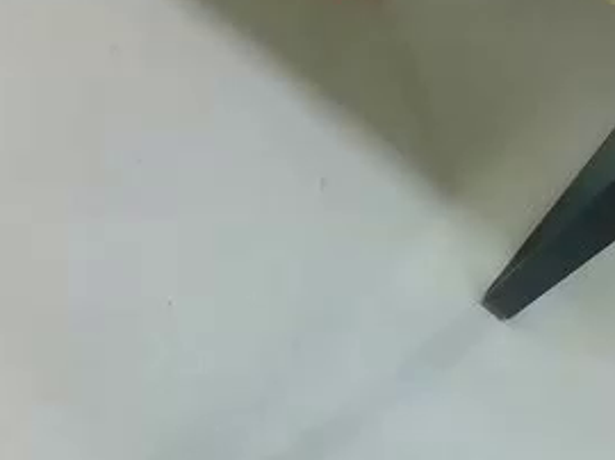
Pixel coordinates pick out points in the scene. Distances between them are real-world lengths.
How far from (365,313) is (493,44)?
4.12 inches

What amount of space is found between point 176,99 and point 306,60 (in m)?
0.04

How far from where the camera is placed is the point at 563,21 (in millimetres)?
280

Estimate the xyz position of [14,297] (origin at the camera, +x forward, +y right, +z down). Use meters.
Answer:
(0.261, -0.096, 0.020)

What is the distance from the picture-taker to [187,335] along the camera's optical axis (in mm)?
252

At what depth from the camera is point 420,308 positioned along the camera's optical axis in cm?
25.0

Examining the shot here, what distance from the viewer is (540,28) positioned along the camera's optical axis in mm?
280

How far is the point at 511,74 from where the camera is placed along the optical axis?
27.4 cm

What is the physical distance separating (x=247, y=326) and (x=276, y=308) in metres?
0.01

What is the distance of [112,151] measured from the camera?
27.4 centimetres

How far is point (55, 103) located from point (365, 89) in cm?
10.7

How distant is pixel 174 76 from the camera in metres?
0.28

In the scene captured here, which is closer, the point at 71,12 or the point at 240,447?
the point at 240,447

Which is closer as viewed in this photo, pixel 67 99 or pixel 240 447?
pixel 240 447

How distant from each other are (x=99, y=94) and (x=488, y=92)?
0.13m

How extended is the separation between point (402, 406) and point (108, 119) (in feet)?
0.45

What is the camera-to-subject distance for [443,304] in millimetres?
250

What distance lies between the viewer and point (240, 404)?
24.4cm

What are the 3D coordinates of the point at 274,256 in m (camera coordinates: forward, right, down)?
(0.258, -0.010, 0.008)

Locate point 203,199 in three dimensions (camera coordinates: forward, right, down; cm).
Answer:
(26.6, -3.3, -1.0)
